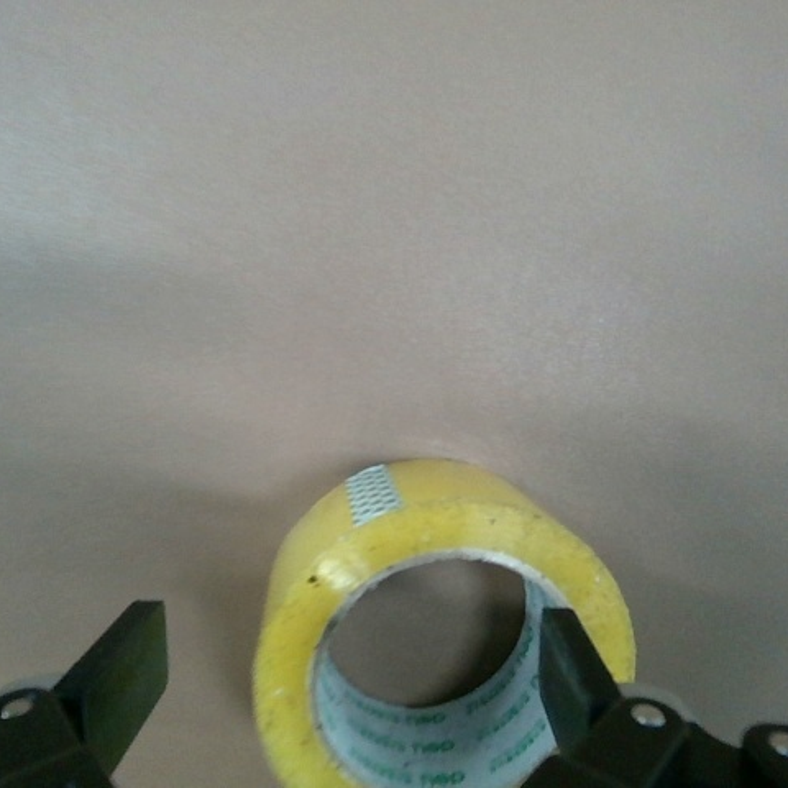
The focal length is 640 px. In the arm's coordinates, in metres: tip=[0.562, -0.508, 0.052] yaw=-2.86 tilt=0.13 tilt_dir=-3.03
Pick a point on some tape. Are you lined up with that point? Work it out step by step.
Tape: pixel (357, 568)
Spot straight below the gripper: (351, 623)
Offset right in the image ~ 0.002 m
Offset up in the image ~ 0.016 m
Image right, in the arm's axes = (cos(yaw), sin(yaw)) = (cos(-2.86), sin(-2.86)) = (-0.961, -0.278)
Image up, in the arm's axes = (-sin(yaw), cos(yaw)) = (0.278, -0.961)
Move = offset right * image right + offset up * image up = 0.002 * (-0.961, -0.278) + 0.016 * (0.278, -0.961) = (0.003, -0.016) m
Goal = tip + move = (0.562, -0.508) + (0.003, -0.016) = (0.565, -0.524) m
Length of the move = sqrt(0.003**2 + (-0.016)**2) = 0.016 m
Lined up (within 0.02 m)? 0.016 < 0.02, so yes
